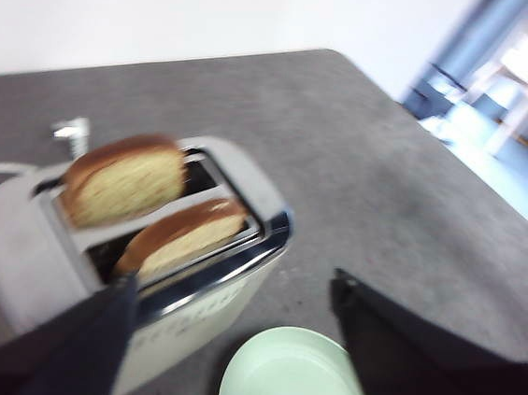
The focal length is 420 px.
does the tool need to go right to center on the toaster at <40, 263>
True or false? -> false
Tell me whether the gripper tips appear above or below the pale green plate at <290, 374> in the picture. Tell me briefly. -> The gripper tips appear above the pale green plate at <290, 374> in the picture.
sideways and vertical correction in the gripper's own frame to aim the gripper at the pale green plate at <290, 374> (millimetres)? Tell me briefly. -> The gripper should go 62 mm right and 287 mm down.
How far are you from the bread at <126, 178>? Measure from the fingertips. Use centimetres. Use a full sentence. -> The distance from the fingertips to the bread at <126, 178> is 22.2 cm.
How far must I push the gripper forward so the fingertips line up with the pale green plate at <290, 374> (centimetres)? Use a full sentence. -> Counting only the direction the gripper points, the pale green plate at <290, 374> is ahead of the jaw tips by 26.9 cm.
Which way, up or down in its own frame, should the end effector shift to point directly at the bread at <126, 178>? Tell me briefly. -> The gripper should go down.
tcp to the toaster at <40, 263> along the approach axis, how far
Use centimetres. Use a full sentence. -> The forward distance from the fingertips along the gripper's pointing direction to the toaster at <40, 263> is 14.6 cm.
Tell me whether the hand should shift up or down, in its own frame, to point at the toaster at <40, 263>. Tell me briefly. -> Move the gripper down.
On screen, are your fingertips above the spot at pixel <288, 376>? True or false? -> True.
